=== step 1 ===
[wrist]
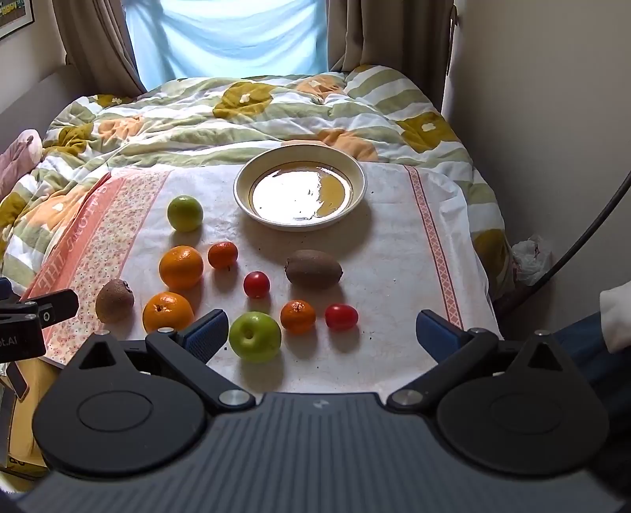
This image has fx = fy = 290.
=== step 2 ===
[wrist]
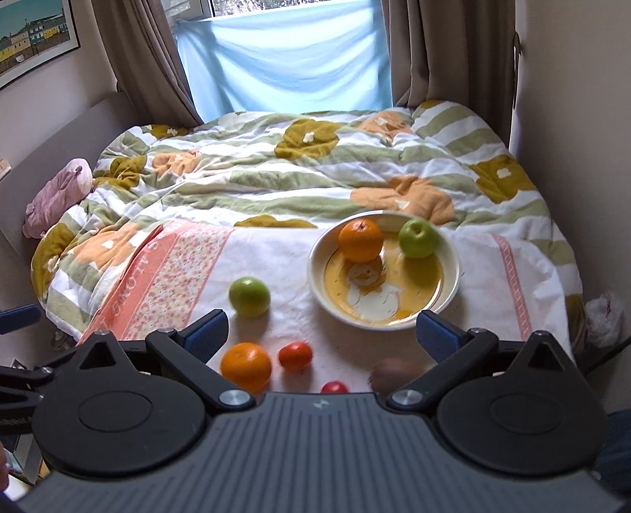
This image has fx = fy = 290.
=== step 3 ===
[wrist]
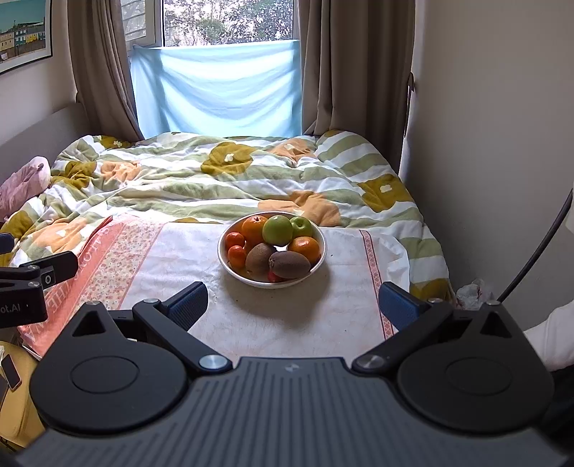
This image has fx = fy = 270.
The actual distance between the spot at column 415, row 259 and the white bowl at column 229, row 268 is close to 53.8 cm.
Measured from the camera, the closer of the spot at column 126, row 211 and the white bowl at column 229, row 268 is the white bowl at column 229, row 268.
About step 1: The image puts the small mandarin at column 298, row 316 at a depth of 29.8 cm.
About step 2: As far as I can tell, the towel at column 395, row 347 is 31.9 cm from the camera.
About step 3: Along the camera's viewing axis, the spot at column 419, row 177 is 126.9 cm out.
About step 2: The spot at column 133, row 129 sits 122.7 cm from the camera.
